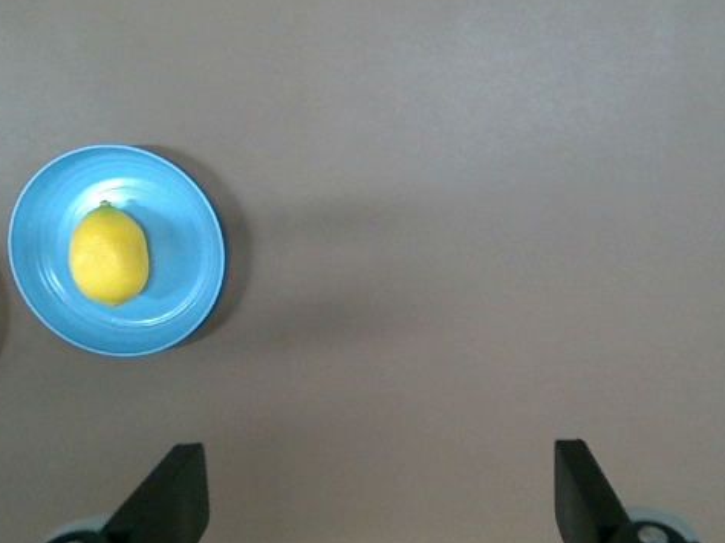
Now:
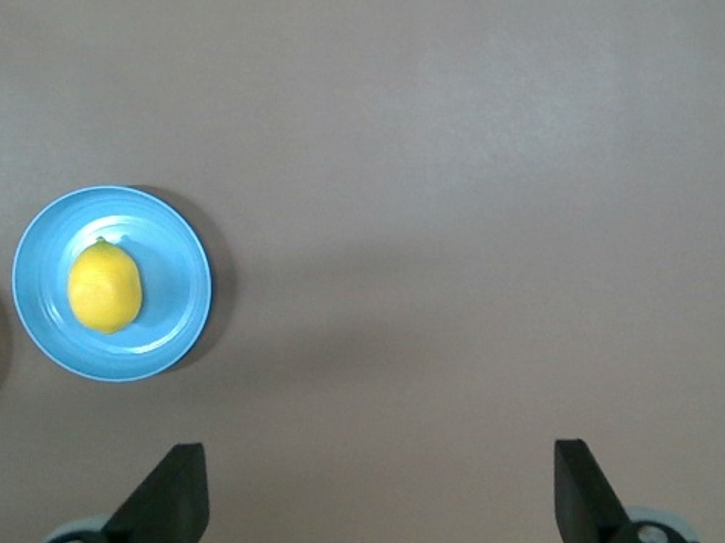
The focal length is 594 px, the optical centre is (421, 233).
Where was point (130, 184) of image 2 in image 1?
[137, 143]
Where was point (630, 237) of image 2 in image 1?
[678, 220]
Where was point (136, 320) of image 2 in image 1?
[143, 291]
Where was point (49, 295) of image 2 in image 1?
[49, 262]
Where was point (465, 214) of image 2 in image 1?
[502, 189]
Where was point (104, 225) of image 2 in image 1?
[109, 187]
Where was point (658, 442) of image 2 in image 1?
[692, 436]
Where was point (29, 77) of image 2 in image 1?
[25, 20]
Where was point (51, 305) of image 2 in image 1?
[50, 272]
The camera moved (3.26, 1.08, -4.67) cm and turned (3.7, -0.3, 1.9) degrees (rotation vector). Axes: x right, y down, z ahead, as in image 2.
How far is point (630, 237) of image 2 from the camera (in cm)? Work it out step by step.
In image 1: (678, 220)
Lens distortion: small
Corrected for the turn = (678, 220) rotated by (-3.7, 0.3, -1.9) degrees = (682, 250)
Shift in x = 682 - 630 = 52 px
Pixels from centre = 682 - 421 = 261 px
Depth = (focal length * move right - pixels from centre * move ahead) / shift = (594 * 3.26 - 261 * (-4.67)) / 52 = (1936.44 - (-1218.87)) / 52 = 3155.31 / 52 = 60.7 cm
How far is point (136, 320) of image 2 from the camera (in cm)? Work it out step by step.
In image 1: (143, 291)
Lens distortion: small
Corrected for the turn = (143, 291) rotated by (-3.7, 0.3, -1.9) degrees = (147, 339)
Shift in y = 339 - 320 = 19 px
Pixels from centre = 339 - 233 = 106 px
Depth = (focal length * move down - pixels from centre * move ahead) / shift = (594 * 1.08 - 106 * (-4.67)) / 19 = (641.52 - (-495.02)) / 19 = 1136.54 / 19 = 59.8 cm
